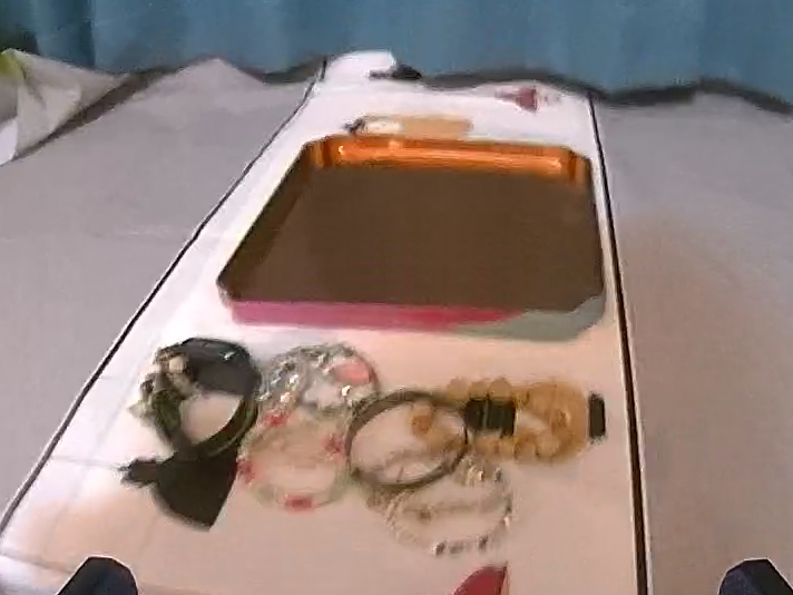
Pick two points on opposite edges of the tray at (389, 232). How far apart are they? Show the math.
True size: about 26.3 cm
Edge pixels: (251, 225), (601, 245)
Size in the image = sqrt((601 - 251)^2 + (245 - 225)^2) = 351 px
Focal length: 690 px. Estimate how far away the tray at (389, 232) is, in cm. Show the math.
Distance from the camera = focal length * true size / size in the image = 690 * 26.3 / 351 = 51.7 cm
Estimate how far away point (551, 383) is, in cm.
38.4
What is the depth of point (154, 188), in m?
0.596
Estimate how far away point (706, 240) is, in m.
0.490
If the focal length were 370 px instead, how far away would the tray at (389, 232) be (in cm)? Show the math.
Distance from the camera = focal length * true size / size in the image = 370 * 26.3 / 351 = 27.7 cm
